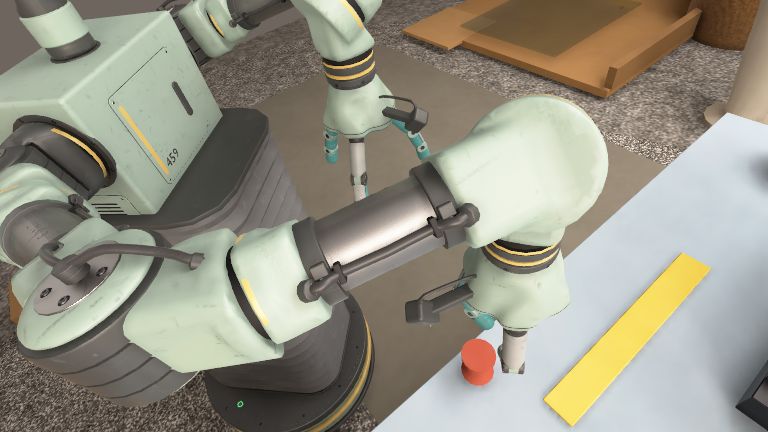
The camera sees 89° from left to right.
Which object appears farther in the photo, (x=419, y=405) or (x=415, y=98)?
(x=415, y=98)

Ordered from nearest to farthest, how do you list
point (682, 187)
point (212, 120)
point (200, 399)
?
1. point (212, 120)
2. point (682, 187)
3. point (200, 399)

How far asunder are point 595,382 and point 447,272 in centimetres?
109.5

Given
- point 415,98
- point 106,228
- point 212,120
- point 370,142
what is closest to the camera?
point 106,228

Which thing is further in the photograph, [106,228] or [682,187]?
[682,187]

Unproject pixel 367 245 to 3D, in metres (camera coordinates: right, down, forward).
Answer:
(-0.009, 0.017, 0.221)

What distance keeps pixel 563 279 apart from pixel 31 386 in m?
2.142

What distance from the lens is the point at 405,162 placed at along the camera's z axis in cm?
222.6

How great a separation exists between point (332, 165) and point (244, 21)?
1.607 metres

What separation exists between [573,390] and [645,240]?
0.350 metres

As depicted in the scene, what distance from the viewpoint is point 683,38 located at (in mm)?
2579

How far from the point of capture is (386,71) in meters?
2.979

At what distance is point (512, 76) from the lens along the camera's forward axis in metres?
2.688

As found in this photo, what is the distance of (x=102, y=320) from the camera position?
0.210 m

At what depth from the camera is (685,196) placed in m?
0.817

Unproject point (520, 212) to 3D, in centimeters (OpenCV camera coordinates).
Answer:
(7.6, -0.2, 22.0)

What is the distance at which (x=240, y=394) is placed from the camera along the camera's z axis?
1207 mm

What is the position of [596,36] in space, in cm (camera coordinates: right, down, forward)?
(149.3, -126.1, 275.7)

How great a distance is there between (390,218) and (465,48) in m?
3.186

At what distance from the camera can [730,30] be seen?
2.444 meters

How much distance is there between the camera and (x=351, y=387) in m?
1.191

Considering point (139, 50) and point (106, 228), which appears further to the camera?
point (139, 50)

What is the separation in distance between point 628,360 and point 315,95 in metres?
2.679
